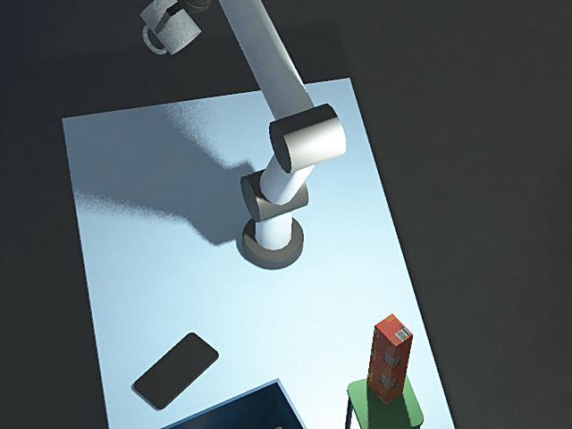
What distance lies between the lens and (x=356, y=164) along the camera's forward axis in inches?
119.94

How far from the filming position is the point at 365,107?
394.5 cm

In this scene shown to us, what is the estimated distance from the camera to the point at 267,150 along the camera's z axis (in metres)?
3.06

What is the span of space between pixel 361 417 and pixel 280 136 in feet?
1.57

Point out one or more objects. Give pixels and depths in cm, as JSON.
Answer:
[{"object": "phone", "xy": [176, 370], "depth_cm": 274.8}]

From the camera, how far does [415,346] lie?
9.188 ft

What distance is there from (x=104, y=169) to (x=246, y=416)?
65.4cm

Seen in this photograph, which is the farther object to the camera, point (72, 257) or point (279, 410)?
point (72, 257)

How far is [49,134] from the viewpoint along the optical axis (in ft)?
12.68

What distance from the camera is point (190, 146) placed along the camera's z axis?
3.06 meters

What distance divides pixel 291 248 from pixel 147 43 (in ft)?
1.88

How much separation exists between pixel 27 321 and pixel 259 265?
87.6cm

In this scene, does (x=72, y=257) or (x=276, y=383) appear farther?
(x=72, y=257)

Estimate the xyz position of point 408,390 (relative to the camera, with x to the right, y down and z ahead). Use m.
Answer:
(0.201, 0.287, 2.422)

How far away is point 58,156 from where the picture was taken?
382.5cm

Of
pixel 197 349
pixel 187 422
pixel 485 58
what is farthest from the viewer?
pixel 485 58

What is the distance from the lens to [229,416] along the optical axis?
2.63 metres

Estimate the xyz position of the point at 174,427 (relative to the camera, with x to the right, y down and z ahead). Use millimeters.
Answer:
(-192, 368, 2563)
